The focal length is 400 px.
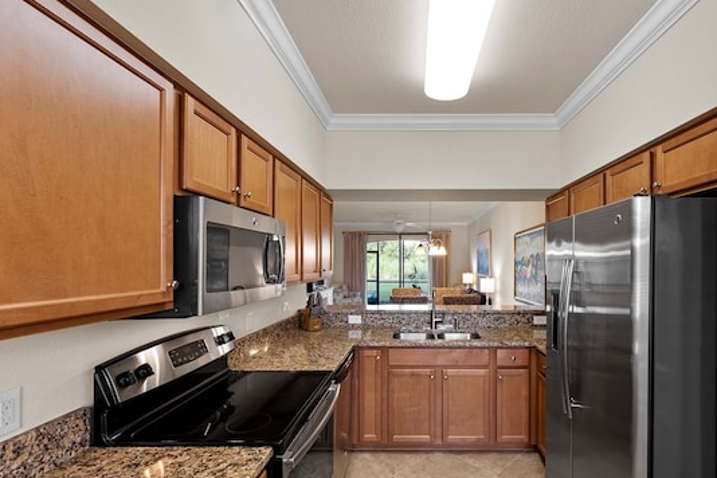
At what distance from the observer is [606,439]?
165 cm

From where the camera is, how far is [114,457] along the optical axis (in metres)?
1.23

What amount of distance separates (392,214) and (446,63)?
7.03 meters

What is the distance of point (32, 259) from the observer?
0.85 meters

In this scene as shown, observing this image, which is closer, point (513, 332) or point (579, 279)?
point (579, 279)

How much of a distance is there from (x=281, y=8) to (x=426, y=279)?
929 centimetres

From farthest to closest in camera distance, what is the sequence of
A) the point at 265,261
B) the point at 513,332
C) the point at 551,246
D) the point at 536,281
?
the point at 536,281 → the point at 513,332 → the point at 551,246 → the point at 265,261

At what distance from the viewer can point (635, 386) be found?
4.85 ft

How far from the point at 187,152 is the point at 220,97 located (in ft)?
1.24

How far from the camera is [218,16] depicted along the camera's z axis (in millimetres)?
1639

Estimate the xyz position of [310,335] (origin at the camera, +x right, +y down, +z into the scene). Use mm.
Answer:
(-373, 770, 3226)

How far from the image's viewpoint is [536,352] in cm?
287

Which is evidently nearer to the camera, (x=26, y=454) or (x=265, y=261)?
(x=26, y=454)

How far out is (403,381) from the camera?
303 centimetres

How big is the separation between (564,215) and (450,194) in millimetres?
953

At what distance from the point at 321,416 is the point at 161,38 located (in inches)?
59.9

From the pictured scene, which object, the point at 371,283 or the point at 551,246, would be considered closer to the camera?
the point at 551,246

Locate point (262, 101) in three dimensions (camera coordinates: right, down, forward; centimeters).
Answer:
(-48, -70, 209)

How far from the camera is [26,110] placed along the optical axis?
84cm

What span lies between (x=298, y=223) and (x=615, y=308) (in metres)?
1.89

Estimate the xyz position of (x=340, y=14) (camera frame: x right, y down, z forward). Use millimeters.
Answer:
(-85, -1128, 2052)

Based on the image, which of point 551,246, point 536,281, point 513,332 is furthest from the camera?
point 536,281

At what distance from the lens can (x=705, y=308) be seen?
57.2 inches
